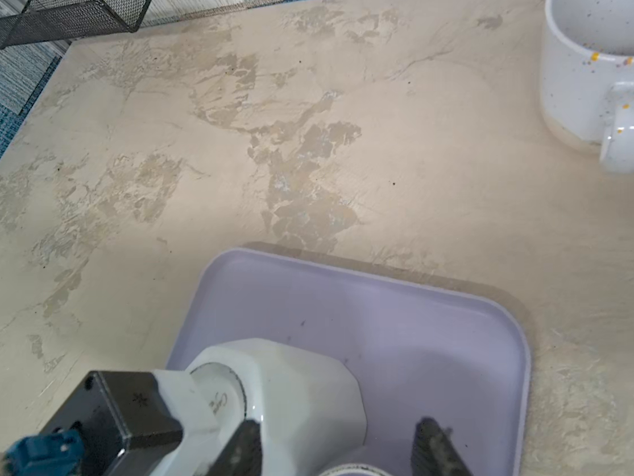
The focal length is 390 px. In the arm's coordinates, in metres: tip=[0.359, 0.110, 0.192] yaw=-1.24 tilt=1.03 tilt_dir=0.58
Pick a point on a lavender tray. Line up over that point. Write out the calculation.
Lavender tray: pixel (448, 340)
Where the gripper would land: (440, 451)
Gap right in the picture ≈ 0.014 m
Gap up in the picture ≈ 0.061 m
Picture right, in the arm's axes = (cos(yaw), sin(yaw)) = (cos(-1.24), sin(-1.24)) = (0.325, -0.946)
Picture up, in the arm's axes = (-sin(yaw), cos(yaw)) = (0.946, 0.325)
Move = gap right × picture right + gap up × picture up = 0.014 × (0.325, -0.946) + 0.061 × (0.946, 0.325) = (0.062, 0.007) m
New position = tip + move = (0.359, 0.110) + (0.062, 0.007) = (0.421, 0.117) m
Length of the move = √(0.062² + 0.007²) = 0.062 m
Lined up already (within 0.02 m)? 0.062 ≥ 0.02, so no
